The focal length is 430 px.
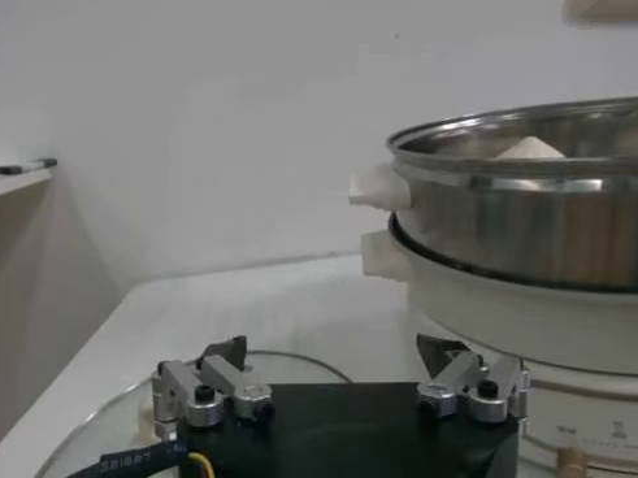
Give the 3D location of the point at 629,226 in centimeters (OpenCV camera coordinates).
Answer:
(15.5, -0.6, 21.4)

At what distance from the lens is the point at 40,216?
2.267 feet

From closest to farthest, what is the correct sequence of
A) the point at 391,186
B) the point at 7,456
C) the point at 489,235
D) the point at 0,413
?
the point at 489,235
the point at 391,186
the point at 7,456
the point at 0,413

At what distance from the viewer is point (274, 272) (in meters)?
0.684

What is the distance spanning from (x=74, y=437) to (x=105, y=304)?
1.282ft

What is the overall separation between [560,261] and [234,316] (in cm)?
42.3

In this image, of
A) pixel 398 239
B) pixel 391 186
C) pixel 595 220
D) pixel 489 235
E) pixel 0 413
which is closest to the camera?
pixel 595 220

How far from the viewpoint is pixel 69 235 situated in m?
0.702

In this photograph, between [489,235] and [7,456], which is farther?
[7,456]

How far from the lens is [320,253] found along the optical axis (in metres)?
0.724

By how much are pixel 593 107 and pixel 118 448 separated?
21.52 inches

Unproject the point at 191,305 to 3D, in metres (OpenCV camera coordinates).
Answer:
(-0.184, 0.097, 0.612)

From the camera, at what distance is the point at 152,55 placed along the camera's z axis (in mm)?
619

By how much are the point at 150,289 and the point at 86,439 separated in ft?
1.069

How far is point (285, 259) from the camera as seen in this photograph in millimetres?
724

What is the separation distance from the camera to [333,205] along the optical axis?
0.698m

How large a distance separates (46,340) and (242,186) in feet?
1.538

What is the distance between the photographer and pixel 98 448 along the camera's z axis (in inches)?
14.58

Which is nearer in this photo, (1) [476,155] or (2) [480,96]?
(1) [476,155]

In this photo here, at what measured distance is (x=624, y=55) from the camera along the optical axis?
633 millimetres

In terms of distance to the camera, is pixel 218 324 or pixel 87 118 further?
pixel 87 118

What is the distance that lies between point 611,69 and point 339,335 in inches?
22.32

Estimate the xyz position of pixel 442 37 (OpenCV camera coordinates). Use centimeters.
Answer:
(17.8, -29.1, 61.8)
